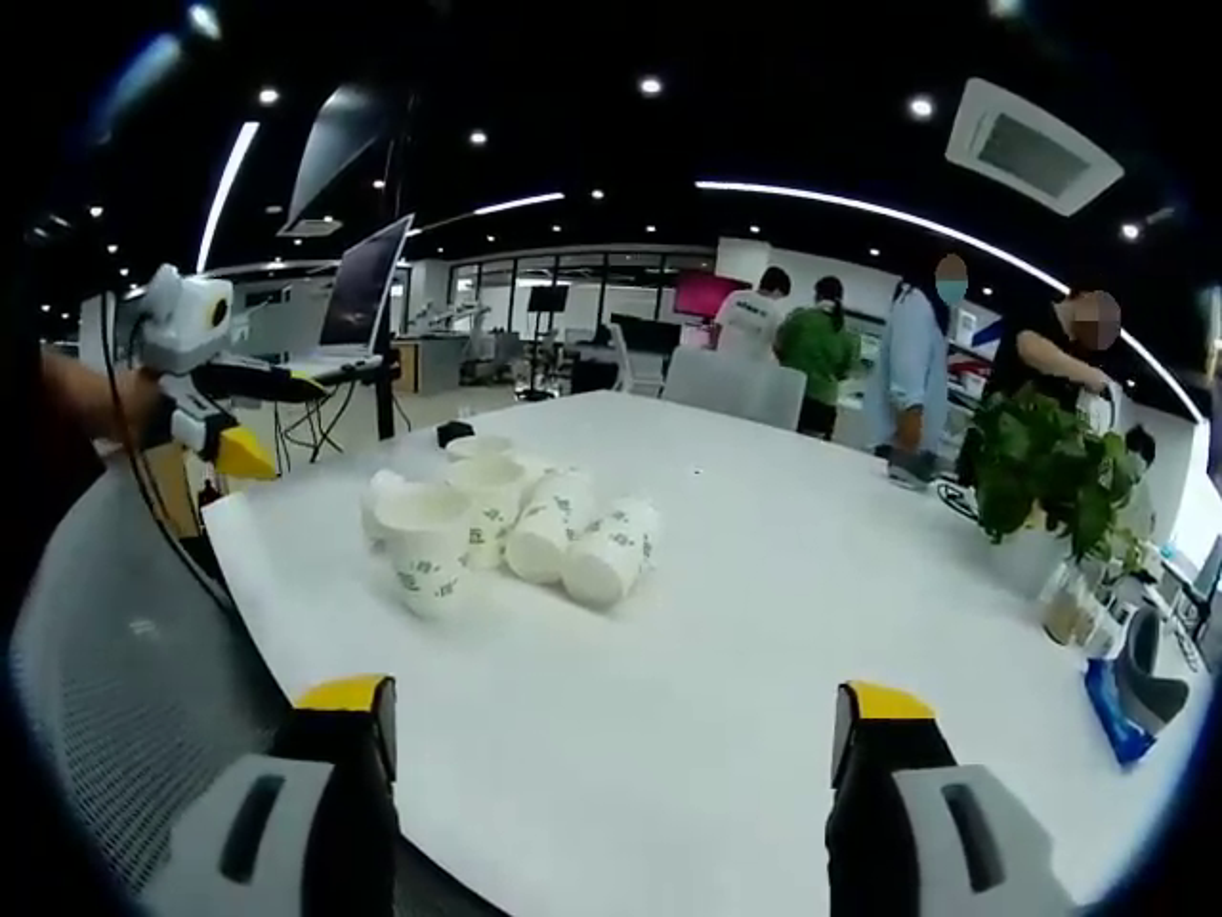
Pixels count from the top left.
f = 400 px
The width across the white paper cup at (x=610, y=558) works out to 2.1 inches.
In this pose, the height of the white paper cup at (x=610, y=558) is 2.5 inches.
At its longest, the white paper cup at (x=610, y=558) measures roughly 3.9 inches.
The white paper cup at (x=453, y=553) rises 3.3 inches from the work surface.
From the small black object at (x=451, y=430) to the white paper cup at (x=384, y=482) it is 12.9 inches.
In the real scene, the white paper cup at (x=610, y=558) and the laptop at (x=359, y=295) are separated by 25.0 inches, point to point.
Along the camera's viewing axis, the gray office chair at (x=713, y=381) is 47.3 inches out.
